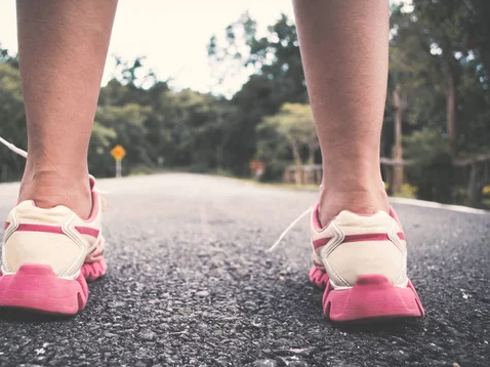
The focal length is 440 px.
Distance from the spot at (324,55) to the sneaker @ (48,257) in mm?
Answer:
Estimated: 302 mm.
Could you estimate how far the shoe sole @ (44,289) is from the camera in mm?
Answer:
The depth is 344 mm.
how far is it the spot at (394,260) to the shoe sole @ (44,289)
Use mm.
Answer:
They're about 283 mm apart.
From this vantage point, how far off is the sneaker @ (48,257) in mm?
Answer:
It's about 360 mm away.
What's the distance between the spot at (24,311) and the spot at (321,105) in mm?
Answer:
Just about 313 mm.
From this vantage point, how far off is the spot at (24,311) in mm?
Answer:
341 mm from the camera.
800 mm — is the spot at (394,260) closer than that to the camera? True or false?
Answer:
true
